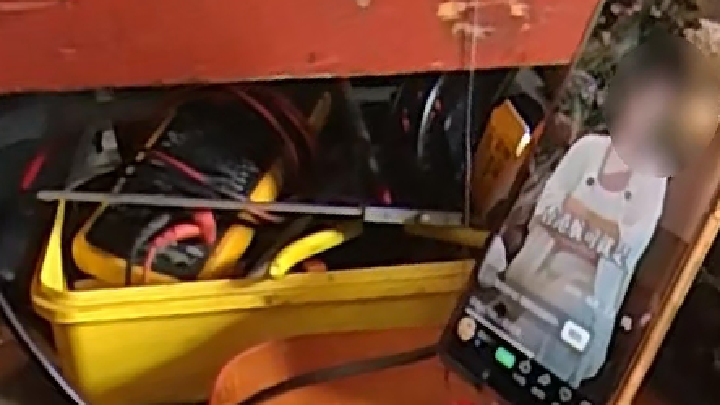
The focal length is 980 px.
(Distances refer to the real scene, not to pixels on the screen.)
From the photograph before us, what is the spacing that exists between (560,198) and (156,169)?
0.30 meters

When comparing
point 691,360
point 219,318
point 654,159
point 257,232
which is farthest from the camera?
point 257,232

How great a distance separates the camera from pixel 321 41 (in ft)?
1.39

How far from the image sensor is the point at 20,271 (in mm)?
511

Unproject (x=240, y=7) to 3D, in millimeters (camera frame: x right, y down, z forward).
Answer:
(-51, -83, 417)

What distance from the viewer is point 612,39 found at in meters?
0.34

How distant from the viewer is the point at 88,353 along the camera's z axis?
494 millimetres

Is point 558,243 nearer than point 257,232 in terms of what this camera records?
Yes

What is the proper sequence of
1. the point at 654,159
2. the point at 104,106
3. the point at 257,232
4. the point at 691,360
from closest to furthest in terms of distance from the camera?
the point at 654,159, the point at 691,360, the point at 257,232, the point at 104,106

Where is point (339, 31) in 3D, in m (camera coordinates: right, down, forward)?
(-0.009, -0.074, 0.423)

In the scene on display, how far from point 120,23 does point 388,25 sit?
0.11 meters

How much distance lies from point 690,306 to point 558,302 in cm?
9.1

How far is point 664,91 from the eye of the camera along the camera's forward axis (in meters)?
0.32

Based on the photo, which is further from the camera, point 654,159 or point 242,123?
point 242,123

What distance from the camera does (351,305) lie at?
0.50 m

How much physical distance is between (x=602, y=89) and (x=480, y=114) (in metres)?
0.18

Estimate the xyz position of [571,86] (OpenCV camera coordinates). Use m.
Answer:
(0.075, -0.041, 0.346)

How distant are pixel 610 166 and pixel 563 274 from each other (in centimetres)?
4.0

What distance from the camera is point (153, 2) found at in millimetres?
405

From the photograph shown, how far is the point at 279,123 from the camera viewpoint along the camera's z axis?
1.898ft

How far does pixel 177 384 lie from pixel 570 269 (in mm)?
255

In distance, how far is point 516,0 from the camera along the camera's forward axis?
0.43 m
